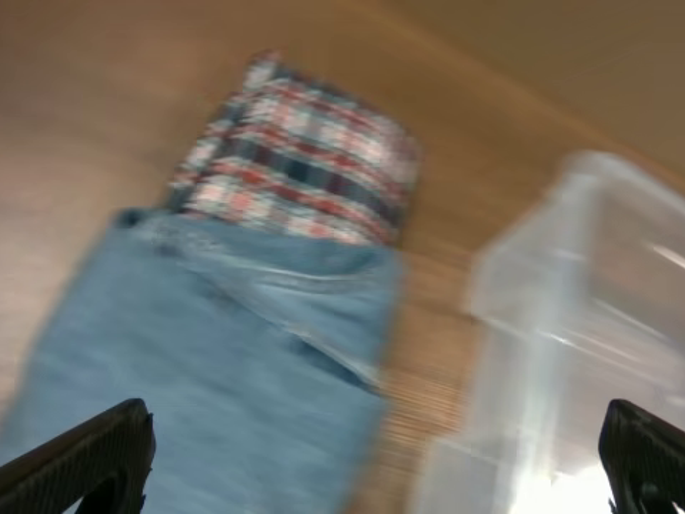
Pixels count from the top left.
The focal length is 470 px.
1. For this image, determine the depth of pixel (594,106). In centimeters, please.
About 47.8 cm
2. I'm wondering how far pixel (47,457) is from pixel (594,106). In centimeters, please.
About 54.9 cm
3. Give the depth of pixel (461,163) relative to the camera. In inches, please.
About 16.7 in
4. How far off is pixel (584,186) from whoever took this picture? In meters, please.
About 0.270 m
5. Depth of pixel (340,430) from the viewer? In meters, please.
About 0.270 m
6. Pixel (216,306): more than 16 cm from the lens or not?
Yes
